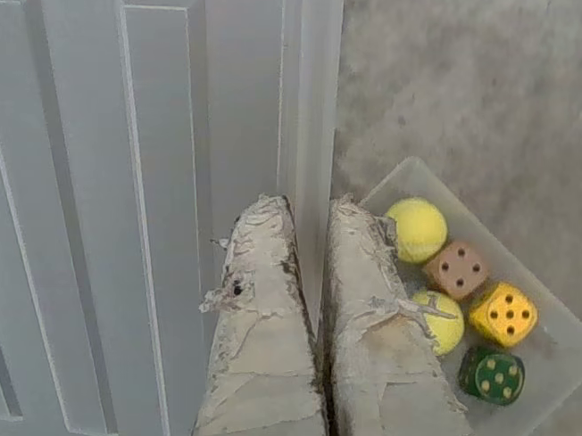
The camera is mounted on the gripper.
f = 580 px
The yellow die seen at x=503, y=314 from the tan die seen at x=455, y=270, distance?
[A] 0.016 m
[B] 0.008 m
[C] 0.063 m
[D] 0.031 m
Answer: C
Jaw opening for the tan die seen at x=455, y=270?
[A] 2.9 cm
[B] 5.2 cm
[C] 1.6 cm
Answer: B
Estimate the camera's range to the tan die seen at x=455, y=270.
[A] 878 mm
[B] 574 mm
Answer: B
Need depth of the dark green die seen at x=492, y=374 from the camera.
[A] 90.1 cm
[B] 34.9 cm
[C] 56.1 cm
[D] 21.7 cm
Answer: C
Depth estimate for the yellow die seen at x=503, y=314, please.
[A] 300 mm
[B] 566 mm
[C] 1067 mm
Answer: B
